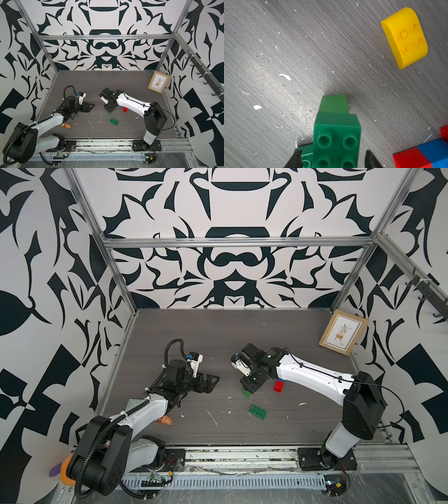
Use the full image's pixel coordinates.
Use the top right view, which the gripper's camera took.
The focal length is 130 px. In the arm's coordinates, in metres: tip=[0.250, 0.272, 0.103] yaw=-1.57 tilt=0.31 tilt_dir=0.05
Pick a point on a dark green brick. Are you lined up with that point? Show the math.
Dark green brick: pixel (337, 146)
Spot straight below the gripper: (336, 156)
Offset right in the picture ≈ 0.000 m
Offset up in the picture ≈ 0.016 m
Picture right, in the arm's axes = (cos(yaw), sin(yaw)) = (cos(-1.57), sin(-1.57)) = (0.001, -1.000)
Picture up, in the arm's axes = (-sin(yaw), cos(yaw)) = (1.000, 0.001)
Move = offset right * picture right + offset up * picture up = 0.000 * (0.001, -1.000) + 0.016 * (1.000, 0.001) = (0.016, 0.000) m
New position = tip + move = (0.250, 0.272) + (0.016, 0.000) = (0.266, 0.272) m
Distance to move = sqrt(0.016^2 + 0.000^2) = 0.016 m
Lined up (within 0.02 m)? 0.016 < 0.02, so yes
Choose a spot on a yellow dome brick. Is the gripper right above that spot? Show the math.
Yellow dome brick: pixel (404, 37)
Spot straight below the gripper: (336, 156)
Offset right in the picture ≈ 0.074 m
Offset up in the picture ≈ 0.091 m
Picture right, in the arm's axes = (cos(yaw), sin(yaw)) = (cos(-1.57), sin(-1.57)) = (0.001, -1.000)
Picture up, in the arm's axes = (-sin(yaw), cos(yaw)) = (1.000, 0.001)
Move = offset right * picture right + offset up * picture up = 0.074 * (0.001, -1.000) + 0.091 * (1.000, 0.001) = (0.091, -0.074) m
New position = tip + move = (0.250, 0.272) + (0.091, -0.074) = (0.341, 0.198) m
Distance to move = sqrt(0.091^2 + (-0.074)^2) = 0.117 m
Lined up (within 0.02 m)? 0.117 >= 0.02, so no
